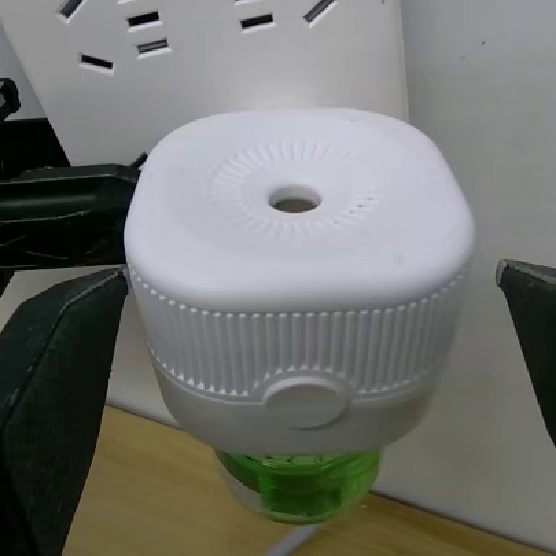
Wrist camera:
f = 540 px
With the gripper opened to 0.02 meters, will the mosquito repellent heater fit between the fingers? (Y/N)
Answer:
N.
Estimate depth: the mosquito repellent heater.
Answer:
0.078 meters, roughly.
